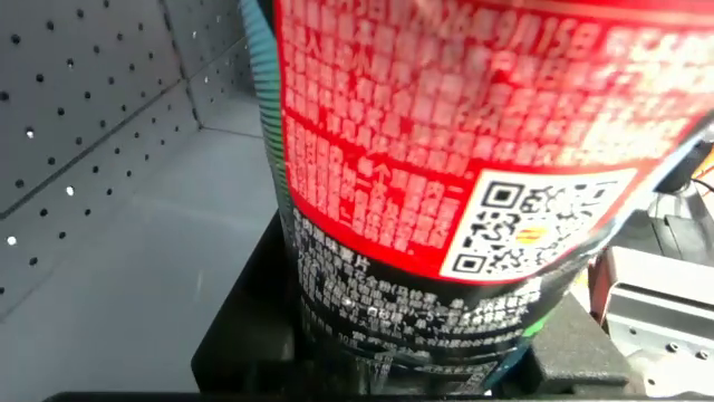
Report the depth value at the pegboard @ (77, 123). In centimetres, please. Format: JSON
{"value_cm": 25.4}
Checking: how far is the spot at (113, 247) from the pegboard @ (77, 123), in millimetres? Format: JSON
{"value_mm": 93}
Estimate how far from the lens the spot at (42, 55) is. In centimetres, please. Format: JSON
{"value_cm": 22.3}
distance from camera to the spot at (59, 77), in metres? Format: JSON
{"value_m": 0.236}
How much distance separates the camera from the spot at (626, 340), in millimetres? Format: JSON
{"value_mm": 368}
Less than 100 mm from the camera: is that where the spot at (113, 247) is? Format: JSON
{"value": false}
